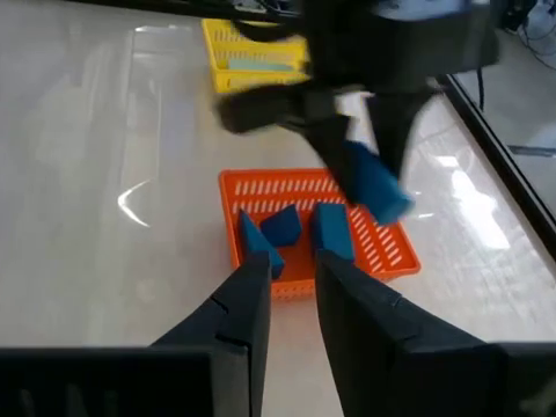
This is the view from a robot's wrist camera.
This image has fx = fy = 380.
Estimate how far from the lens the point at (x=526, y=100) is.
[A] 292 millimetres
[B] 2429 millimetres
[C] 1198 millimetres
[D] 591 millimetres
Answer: B
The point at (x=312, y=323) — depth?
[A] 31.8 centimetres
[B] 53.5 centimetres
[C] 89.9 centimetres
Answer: A
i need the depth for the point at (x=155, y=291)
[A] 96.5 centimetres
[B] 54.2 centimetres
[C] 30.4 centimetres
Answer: C
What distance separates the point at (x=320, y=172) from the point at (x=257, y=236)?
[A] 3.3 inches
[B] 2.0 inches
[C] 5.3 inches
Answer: A
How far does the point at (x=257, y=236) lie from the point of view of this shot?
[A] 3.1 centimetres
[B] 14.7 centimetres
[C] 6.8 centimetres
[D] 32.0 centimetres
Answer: D
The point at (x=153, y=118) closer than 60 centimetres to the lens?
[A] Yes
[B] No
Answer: A
